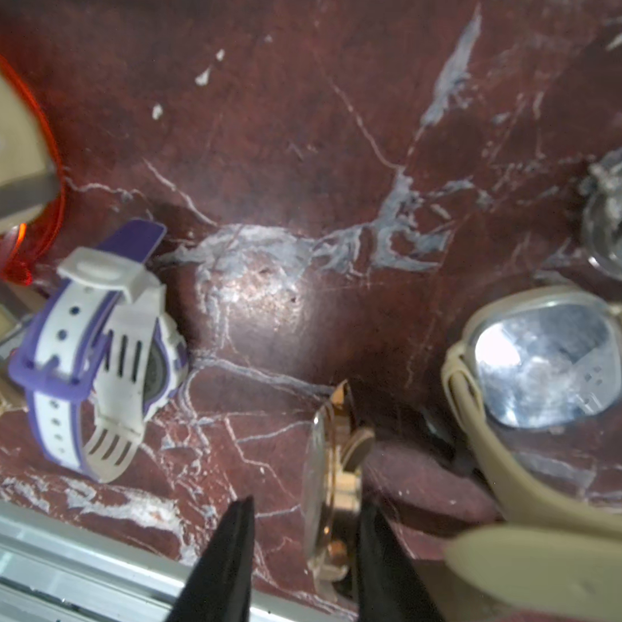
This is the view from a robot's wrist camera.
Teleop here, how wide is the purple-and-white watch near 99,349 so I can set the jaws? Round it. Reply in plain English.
roughly 4 cm
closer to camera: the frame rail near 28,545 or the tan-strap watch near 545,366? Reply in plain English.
The tan-strap watch.
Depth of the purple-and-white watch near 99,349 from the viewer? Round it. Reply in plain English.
Roughly 9 cm.
